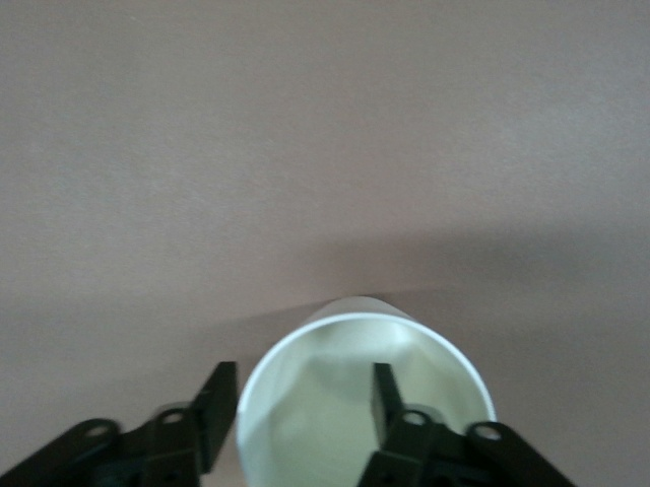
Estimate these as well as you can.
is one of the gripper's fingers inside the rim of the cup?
yes, the right one

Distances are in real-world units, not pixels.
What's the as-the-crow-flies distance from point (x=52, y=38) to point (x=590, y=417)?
Around 32.8cm.

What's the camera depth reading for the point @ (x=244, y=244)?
That's 19.5cm.

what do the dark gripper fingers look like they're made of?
black plastic or metal

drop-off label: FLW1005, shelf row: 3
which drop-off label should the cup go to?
the cup should go to FLW1005.

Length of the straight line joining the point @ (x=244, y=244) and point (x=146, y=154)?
Straight line: 6.5cm.

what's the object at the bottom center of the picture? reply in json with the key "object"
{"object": "white cup"}

